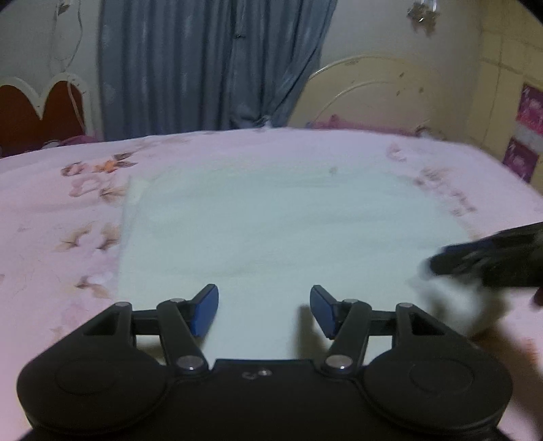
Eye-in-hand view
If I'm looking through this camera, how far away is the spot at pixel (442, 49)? 53.6 inches
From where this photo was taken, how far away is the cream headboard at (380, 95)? 61.0 inches
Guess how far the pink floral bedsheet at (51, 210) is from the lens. 8.7 inches
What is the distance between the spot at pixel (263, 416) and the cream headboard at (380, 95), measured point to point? 79.6 inches
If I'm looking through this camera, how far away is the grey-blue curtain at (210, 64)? 46.1 inches
